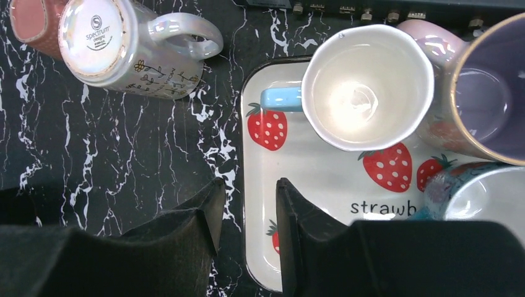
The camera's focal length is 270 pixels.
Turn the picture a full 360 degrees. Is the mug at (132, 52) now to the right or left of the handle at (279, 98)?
Left
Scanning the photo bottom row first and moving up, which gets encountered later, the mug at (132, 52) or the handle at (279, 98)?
The mug
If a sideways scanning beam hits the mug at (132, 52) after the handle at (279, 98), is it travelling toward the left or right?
Left
